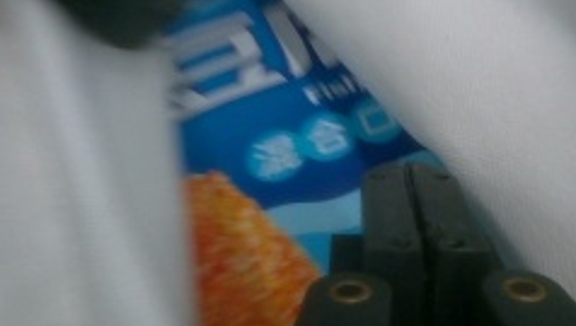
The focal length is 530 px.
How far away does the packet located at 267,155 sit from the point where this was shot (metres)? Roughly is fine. The camera is 0.16 m from the packet located at 267,155.
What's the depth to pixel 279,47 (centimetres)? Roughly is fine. Close to 18 cm.
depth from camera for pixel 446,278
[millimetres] 73 mm from the camera.
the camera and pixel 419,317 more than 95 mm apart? no
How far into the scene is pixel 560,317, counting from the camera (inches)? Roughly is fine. Somewhere near 2 in.
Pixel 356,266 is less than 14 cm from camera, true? yes
